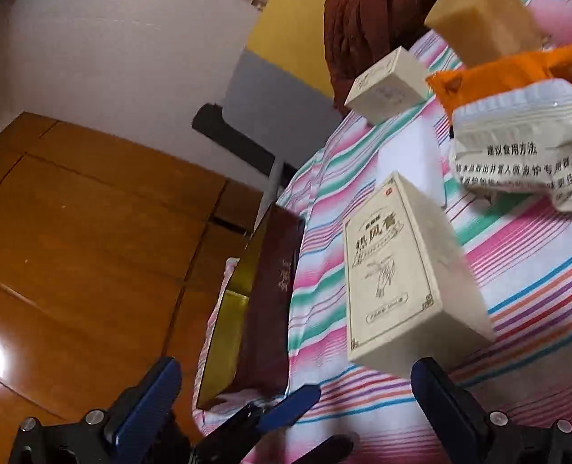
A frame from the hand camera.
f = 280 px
What is the true 3D distance from the point at (512, 376) to the point at (129, 278) in cm? Leave out the unit.
=> 126.5
Which one is deeper in the image, the point at (443, 344) or the point at (385, 155)?
=> point at (385, 155)
What's farther from the viewpoint: the point at (342, 377) or the point at (205, 336)?
=> point at (205, 336)
distance camera the point at (322, 97)
Use cm. Leave out the unit.
=> 91.2
Which is closest to the camera between the point at (512, 376) and the point at (129, 278)?
=> point at (512, 376)
How much is the distance from the point at (385, 155) to the point at (322, 97) in cm? Leave out the unit.
=> 80.5
Measure how far the point at (342, 377) and the point at (205, 336) are from each other. Use cm. Leave out the unit.
=> 99.4
